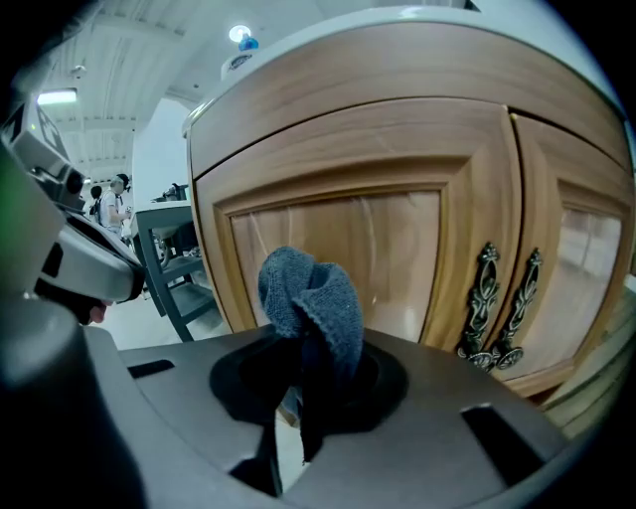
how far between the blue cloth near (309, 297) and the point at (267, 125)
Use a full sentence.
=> The vector from the blue cloth near (309, 297) to the point at (267, 125) has a length of 0.118 metres.
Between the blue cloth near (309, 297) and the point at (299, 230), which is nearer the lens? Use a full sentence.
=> Weighing the point at (299, 230) against the blue cloth near (309, 297) for camera distance, the nearer is the blue cloth near (309, 297).
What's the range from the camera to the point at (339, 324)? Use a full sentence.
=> From where the picture was taken, the point at (339, 324) is about 0.071 metres away.
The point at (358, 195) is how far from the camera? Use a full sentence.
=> The z-distance from the camera to the point at (358, 195) is 0.084 metres.
